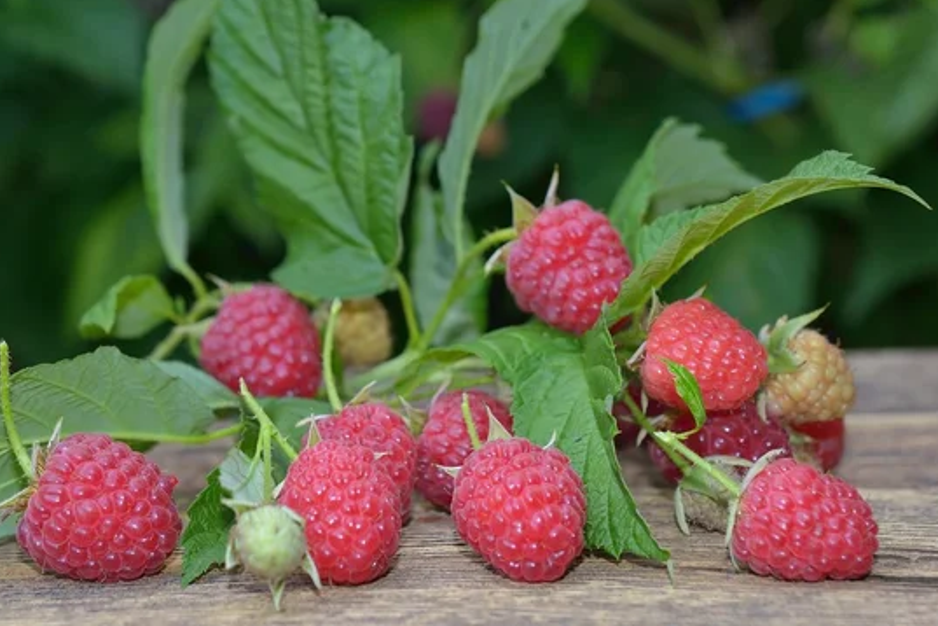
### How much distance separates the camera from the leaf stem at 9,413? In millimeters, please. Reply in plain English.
The depth is 302 millimeters.

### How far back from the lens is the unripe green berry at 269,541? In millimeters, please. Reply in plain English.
The camera is 277 millimeters from the unripe green berry at 269,541.

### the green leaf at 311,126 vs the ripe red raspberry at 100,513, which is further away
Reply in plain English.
Farther: the green leaf

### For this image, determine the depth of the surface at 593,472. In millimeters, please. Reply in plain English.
The camera is 300 millimeters from the surface at 593,472.

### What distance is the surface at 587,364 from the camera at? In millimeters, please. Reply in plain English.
Approximately 310 millimeters.

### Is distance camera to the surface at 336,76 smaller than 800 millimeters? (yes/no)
Yes

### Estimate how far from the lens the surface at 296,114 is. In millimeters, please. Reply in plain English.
Close to 350 millimeters.

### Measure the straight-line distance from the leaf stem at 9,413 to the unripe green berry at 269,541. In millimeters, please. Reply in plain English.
I get 49 millimeters.

